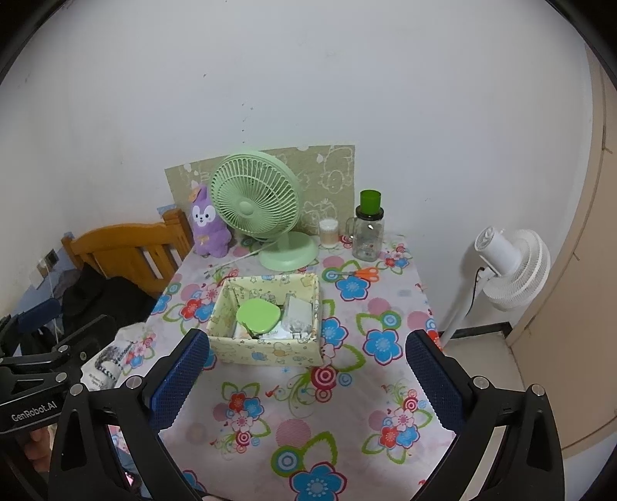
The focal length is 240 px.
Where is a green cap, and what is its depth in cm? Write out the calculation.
Position in the image: (369, 197)
Endpoints: (369, 215), (370, 189)
Size in pixels = sqrt((370 - 369)^2 + (215 - 189)^2) = 26 px
Physical size: about 6.4 cm
Distance = focal length * physical size / size in pixels = 240 * 6.4 / 26 = 59.1 cm
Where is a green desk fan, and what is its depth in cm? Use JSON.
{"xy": [253, 188], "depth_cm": 45.1}
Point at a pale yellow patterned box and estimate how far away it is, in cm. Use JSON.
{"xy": [270, 288], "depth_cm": 49.6}
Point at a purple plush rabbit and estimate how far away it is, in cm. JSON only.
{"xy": [211, 232], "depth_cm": 67.9}
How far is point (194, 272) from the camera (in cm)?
68.0
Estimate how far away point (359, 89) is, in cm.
48.3
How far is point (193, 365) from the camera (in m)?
0.092
